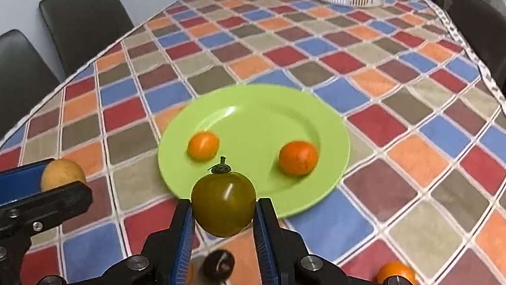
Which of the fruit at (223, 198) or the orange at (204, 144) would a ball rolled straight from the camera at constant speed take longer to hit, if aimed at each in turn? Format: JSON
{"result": "the orange"}
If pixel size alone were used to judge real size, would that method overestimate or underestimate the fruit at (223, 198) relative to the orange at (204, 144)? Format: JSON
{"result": "overestimate"}
